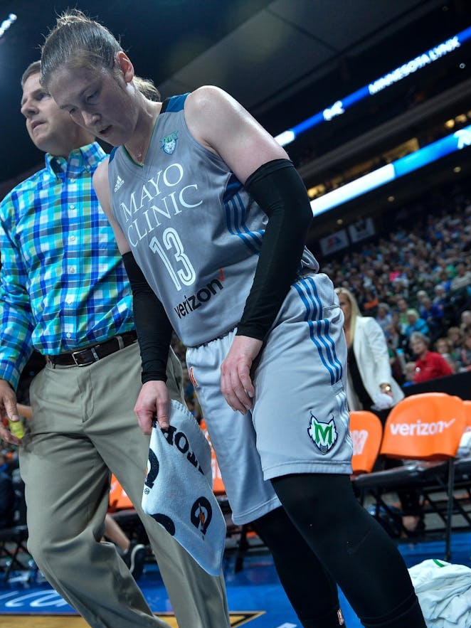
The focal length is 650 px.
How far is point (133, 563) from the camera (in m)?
3.959
